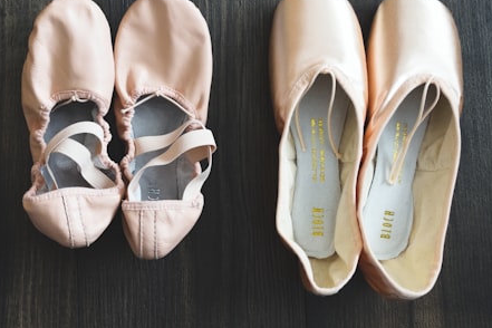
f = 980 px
1. Before I do anything, I need to know how wide the drawstring @ (411, 134) is. No need to be exact. Say it as you would aloud.
Five millimetres
2. Estimate the true distance between the drawstring @ (411, 134) and the insole @ (317, 166). No need to be exact. Say it as you would aloud.
Seventy-four millimetres
